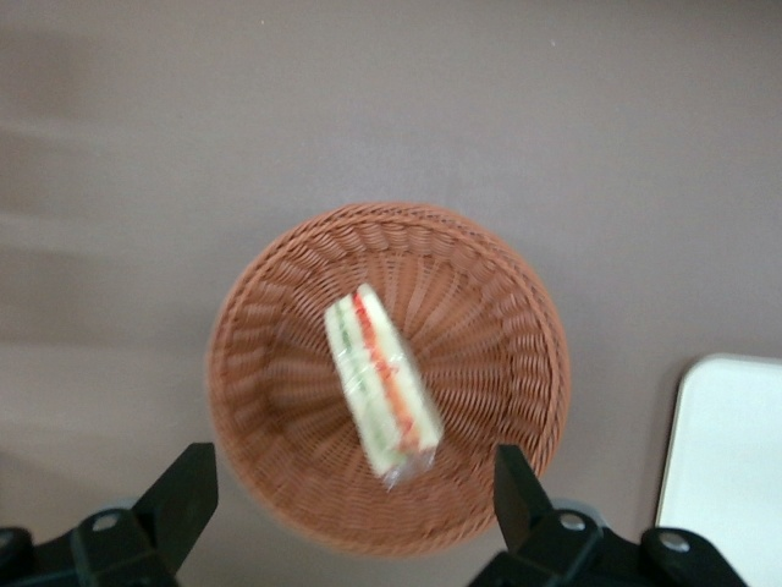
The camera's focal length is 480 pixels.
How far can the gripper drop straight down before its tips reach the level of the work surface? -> 27.0 cm
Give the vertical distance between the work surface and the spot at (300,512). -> 4.4 cm
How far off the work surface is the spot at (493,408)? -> 1.5 cm
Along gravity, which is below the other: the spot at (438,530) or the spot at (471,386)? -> The spot at (471,386)
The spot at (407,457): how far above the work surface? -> 12.8 cm
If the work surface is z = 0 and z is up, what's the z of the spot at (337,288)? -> 1.5 cm
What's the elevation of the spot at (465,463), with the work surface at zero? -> 1.8 cm
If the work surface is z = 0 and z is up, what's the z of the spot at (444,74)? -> 0.0 cm
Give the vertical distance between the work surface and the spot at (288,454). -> 1.7 cm
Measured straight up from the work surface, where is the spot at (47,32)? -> 0.0 cm
